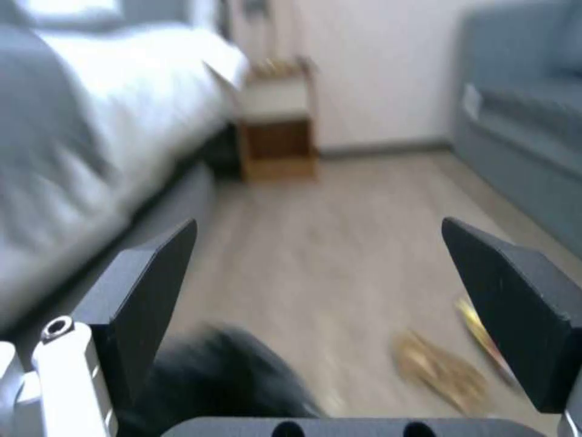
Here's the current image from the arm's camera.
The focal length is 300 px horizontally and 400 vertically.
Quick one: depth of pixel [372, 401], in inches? about 22.8 inches
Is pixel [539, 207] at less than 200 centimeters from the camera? yes
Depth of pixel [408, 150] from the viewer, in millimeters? about 1861 millimeters
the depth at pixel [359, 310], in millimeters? about 792 millimeters
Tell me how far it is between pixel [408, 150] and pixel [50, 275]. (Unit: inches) about 71.8 inches
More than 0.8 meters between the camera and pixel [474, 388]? no
